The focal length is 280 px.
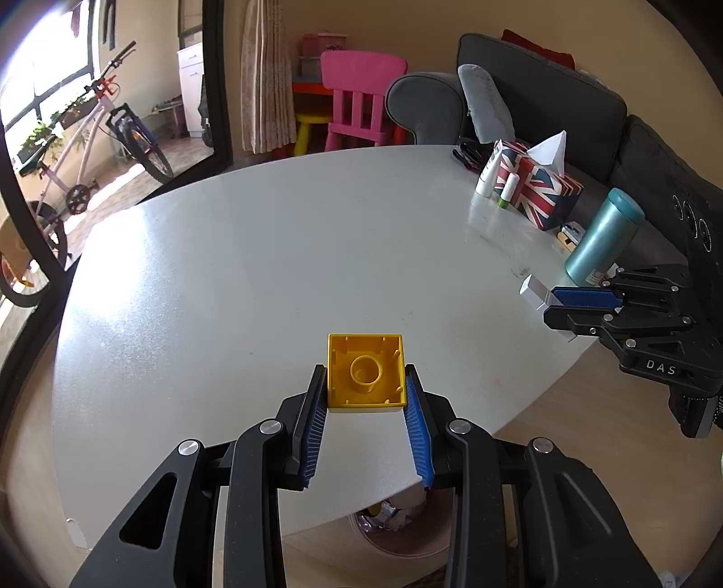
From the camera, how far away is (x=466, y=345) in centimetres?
26.1

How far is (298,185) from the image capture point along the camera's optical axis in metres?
0.41

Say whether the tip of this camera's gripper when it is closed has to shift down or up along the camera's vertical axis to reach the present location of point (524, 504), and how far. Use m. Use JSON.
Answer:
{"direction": "down", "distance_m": 0.021}

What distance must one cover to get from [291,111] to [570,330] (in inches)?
57.66

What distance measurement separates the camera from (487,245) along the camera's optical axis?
1.186ft

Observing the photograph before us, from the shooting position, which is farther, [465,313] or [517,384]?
[465,313]

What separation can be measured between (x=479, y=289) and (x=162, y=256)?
1.345 ft

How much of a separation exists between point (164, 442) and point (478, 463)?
0.24 metres

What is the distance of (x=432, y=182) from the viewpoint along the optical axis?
17.94 inches

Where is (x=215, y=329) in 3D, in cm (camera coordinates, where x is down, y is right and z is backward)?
(2.3, -14.8, -24.6)

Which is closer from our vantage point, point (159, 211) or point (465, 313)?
point (465, 313)

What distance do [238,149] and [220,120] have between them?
209mm

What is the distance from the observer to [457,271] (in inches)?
12.66

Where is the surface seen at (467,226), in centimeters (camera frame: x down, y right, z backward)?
(-11.8, 15.2, -38.2)

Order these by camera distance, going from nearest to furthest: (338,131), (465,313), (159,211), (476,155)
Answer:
(465,313)
(159,211)
(476,155)
(338,131)

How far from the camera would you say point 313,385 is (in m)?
0.10

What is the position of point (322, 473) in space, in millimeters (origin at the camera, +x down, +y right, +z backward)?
(127, -32, -182)

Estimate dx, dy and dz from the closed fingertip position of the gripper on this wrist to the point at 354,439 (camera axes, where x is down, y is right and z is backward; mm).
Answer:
(69, -8, -71)

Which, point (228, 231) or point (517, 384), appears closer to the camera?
point (517, 384)

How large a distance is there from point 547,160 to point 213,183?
599mm

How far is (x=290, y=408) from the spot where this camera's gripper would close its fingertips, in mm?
47

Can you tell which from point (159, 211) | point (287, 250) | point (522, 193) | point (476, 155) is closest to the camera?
point (287, 250)

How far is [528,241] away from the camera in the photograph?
1.263ft

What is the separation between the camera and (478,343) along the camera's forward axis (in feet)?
0.87

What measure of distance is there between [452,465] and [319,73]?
5.460ft

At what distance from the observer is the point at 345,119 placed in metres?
1.05

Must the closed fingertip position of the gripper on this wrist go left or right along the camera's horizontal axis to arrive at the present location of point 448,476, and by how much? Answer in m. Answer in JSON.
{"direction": "right", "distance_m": 0.023}
